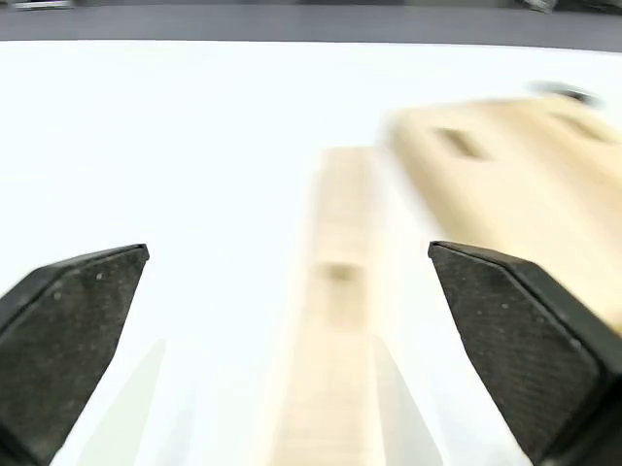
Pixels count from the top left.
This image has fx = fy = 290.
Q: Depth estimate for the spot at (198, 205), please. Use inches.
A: Depth: 7.7 inches.
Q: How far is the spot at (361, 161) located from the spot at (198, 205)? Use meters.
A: Around 0.121 meters, point to point.
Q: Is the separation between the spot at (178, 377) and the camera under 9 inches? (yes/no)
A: Yes.
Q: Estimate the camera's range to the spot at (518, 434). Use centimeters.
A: Looks like 6.1 centimeters.
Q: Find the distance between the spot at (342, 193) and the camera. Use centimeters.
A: I'd estimate 19.5 centimeters.
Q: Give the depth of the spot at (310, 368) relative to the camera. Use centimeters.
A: Estimated at 11.7 centimeters.
